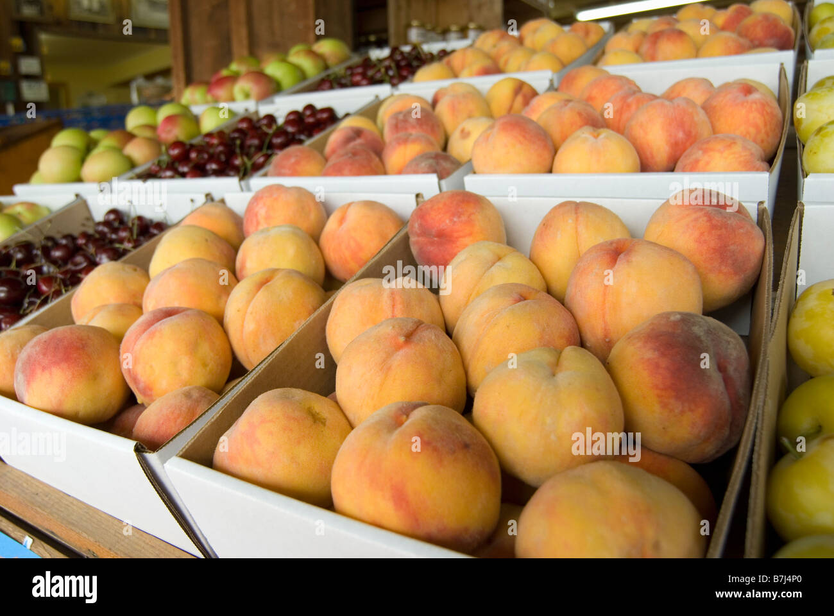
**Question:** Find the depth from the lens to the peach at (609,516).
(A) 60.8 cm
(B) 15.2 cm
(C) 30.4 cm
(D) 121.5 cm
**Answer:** (C)

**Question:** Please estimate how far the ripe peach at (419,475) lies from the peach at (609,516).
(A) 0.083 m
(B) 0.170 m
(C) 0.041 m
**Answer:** (A)

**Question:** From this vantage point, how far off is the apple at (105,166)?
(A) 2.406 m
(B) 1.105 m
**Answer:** (B)

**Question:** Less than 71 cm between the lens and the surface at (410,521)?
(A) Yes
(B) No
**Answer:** (A)

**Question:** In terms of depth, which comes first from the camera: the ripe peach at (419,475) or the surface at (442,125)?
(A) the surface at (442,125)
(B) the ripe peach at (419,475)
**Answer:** (B)

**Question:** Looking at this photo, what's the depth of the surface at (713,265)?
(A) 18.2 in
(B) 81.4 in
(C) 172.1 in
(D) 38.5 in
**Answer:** (A)

